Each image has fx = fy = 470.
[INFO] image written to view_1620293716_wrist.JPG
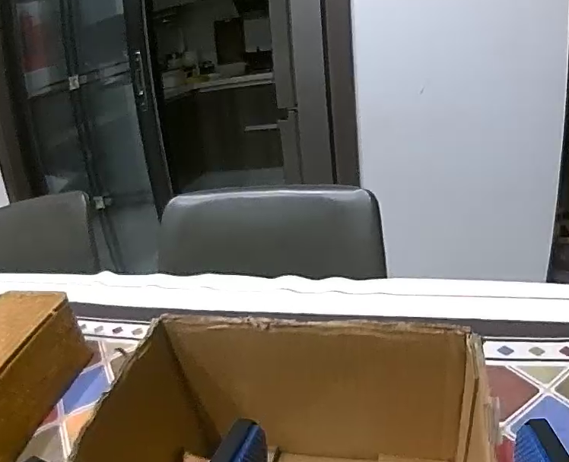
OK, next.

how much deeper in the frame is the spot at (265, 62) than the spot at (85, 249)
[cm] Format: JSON {"result_cm": 260.7}
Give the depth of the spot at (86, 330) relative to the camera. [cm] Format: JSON {"result_cm": 63.5}
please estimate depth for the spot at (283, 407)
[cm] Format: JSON {"result_cm": 34.8}
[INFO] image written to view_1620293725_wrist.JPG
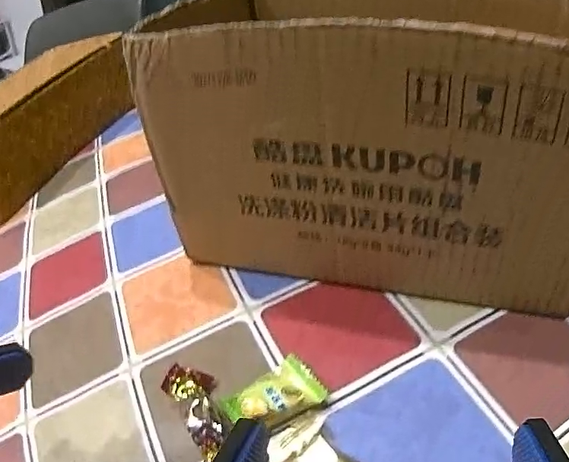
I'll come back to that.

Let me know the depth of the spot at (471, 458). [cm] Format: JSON {"result_cm": 17.1}
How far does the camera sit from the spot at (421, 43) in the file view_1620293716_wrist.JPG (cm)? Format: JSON {"result_cm": 115.1}
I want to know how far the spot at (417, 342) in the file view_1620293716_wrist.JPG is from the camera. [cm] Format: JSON {"result_cm": 28.7}
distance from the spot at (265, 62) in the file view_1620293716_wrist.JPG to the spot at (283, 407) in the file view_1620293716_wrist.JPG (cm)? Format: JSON {"result_cm": 349.4}
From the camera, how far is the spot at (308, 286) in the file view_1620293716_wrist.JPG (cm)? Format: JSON {"result_cm": 64.5}
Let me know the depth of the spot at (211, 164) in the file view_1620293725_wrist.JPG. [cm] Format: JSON {"result_cm": 23.2}
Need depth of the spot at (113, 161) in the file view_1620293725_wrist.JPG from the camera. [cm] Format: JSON {"result_cm": 43.8}
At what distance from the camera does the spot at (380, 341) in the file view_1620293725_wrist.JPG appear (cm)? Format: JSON {"result_cm": 22.8}
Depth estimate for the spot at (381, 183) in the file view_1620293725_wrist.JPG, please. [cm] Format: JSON {"result_cm": 20.2}
